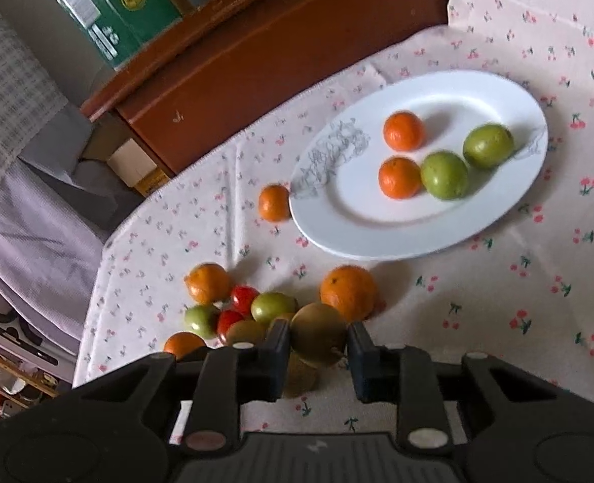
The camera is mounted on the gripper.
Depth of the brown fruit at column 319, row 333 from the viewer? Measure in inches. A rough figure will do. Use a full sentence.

From the lens, the brown fruit at column 319, row 333 is about 5 inches away.

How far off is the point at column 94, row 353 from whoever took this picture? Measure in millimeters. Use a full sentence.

The point at column 94, row 353 sits 347 millimeters from the camera.

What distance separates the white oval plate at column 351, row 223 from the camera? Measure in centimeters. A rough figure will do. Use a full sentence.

The z-distance from the camera to the white oval plate at column 351, row 223 is 25 centimeters.

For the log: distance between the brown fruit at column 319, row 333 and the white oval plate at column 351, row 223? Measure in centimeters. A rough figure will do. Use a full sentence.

The white oval plate at column 351, row 223 lies at a distance from the brown fruit at column 319, row 333 of about 13 centimeters.

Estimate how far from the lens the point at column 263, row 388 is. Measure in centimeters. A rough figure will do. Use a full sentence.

From the viewpoint of this photo, the point at column 263, row 388 is 10 centimeters away.

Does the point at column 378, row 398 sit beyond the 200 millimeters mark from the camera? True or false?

false

